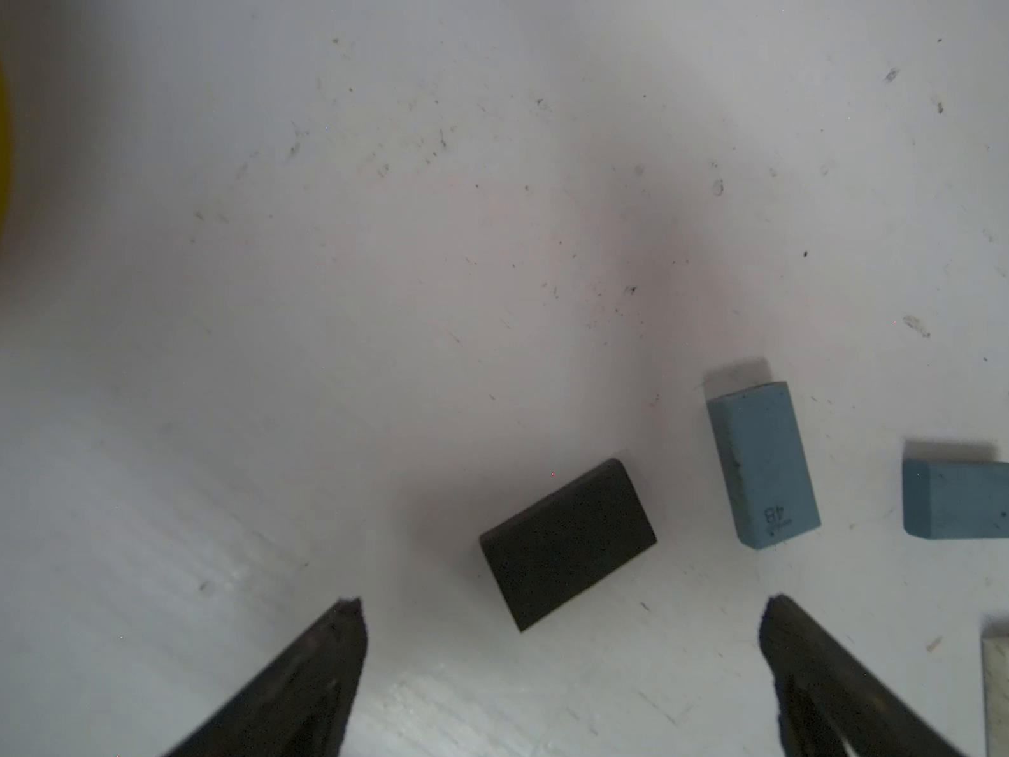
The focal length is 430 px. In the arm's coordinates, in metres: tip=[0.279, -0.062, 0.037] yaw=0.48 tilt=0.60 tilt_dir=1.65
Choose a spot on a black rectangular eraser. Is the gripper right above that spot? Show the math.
Black rectangular eraser: pixel (549, 553)
Spot straight below the gripper: (538, 580)
Error right in the image ≈ 0.002 m
Error up in the image ≈ 0.007 m
Image right, in the arm's axes = (cos(yaw), sin(yaw)) = (cos(0.48), sin(0.48)) = (0.887, 0.462)
Image up, in the arm's axes = (-sin(yaw), cos(yaw)) = (-0.462, 0.887)
Move = error right · image right + error up · image up = 0.002 · (0.887, 0.462) + 0.007 · (-0.462, 0.887) = (-0.001, 0.007) m
Goal = tip + move = (0.279, -0.062) + (-0.001, 0.007) = (0.278, -0.055) m
Length of the move = √((-0.001)² + 0.007²) = 0.007 m
Lined up (within 0.02 m)? 0.007 < 0.02, so yes
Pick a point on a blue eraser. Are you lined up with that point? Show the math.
Blue eraser: pixel (753, 418)
Spot straight below the gripper: (538, 580)
Error right in the image ≈ 0.066 m
Error up in the image ≈ 0.040 m
Image right, in the arm's axes = (cos(yaw), sin(yaw)) = (cos(0.48), sin(0.48)) = (0.887, 0.462)
Image up, in the arm's axes = (-sin(yaw), cos(yaw)) = (-0.462, 0.887)
Move = error right · image right + error up · image up = 0.066 · (0.887, 0.462) + 0.040 · (-0.462, 0.887) = (0.040, 0.066) m
Goal = tip + move = (0.279, -0.062) + (0.040, 0.066) = (0.319, 0.004) m
Length of the move = √(0.040² + 0.066²) = 0.077 m
Lined up (within 0.02 m)? 0.077 ≥ 0.02, so no
